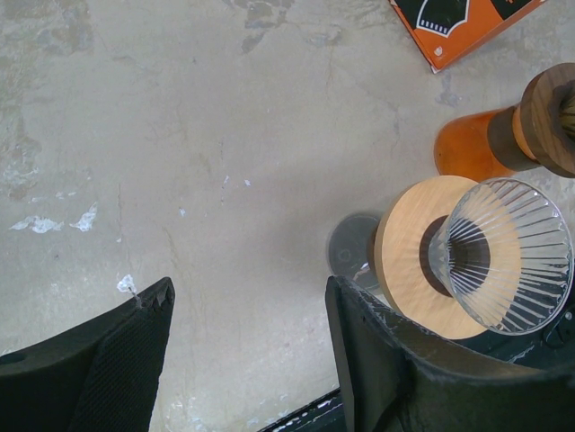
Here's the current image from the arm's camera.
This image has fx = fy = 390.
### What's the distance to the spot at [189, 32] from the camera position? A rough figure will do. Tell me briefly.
Along the camera's viewing axis, the spot at [189, 32] is 0.40 metres out.

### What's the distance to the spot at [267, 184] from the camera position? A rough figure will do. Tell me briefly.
Along the camera's viewing axis, the spot at [267, 184] is 0.40 metres out.

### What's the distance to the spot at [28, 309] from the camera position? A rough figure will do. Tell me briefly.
Along the camera's viewing axis, the spot at [28, 309] is 0.33 metres out.

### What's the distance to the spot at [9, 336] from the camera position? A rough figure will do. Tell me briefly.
Along the camera's viewing axis, the spot at [9, 336] is 0.32 metres out.

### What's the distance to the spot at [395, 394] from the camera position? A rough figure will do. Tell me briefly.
Along the camera's viewing axis, the spot at [395, 394] is 0.08 metres out.

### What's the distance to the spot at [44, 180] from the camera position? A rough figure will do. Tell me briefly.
Along the camera's viewing axis, the spot at [44, 180] is 0.35 metres out.

